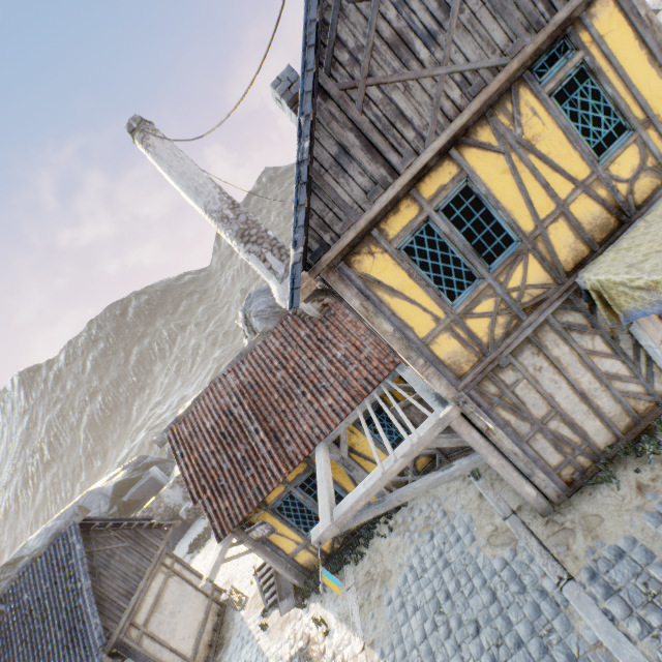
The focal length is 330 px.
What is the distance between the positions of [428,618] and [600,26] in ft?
32.7

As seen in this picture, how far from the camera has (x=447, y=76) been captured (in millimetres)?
4355

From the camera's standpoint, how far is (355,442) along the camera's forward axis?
8727 mm

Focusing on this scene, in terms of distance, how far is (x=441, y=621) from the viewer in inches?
236

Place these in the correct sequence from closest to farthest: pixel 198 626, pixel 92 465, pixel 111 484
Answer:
pixel 198 626, pixel 111 484, pixel 92 465

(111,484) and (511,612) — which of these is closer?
(511,612)

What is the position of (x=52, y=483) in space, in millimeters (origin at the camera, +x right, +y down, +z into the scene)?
(-65743, 35982, 78062)

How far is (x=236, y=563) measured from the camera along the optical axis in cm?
1352

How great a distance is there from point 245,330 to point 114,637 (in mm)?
12143

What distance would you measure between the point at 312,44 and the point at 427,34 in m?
1.73

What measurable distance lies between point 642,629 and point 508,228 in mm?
5503

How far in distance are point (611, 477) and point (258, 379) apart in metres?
8.09

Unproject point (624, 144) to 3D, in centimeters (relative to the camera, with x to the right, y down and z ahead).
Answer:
(435, -277, 491)

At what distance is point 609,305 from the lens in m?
4.87

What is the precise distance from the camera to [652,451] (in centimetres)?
531

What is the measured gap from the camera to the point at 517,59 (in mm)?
4344

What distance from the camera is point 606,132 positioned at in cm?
488

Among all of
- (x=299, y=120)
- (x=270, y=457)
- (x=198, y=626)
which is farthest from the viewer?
(x=198, y=626)

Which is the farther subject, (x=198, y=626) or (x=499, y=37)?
(x=198, y=626)

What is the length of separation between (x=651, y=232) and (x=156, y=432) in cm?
5654

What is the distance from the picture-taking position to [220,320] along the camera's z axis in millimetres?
78688

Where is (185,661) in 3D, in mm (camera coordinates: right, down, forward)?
(-4199, 9548, 9562)
